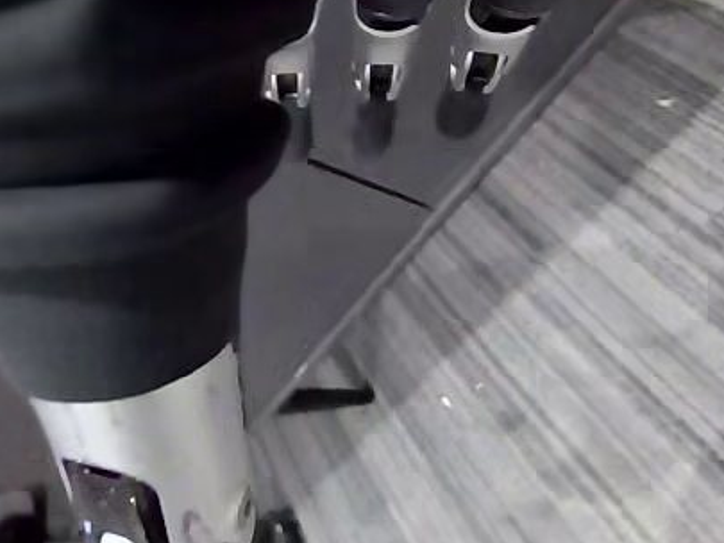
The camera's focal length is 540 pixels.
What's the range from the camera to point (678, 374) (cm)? 62.2 centimetres.
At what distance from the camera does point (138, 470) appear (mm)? 70 millimetres.
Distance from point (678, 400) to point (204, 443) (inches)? 25.9 inches.
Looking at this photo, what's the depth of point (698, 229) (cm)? 63.5 centimetres.
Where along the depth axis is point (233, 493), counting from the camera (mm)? 81 millimetres.
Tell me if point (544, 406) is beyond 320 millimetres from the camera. Yes.
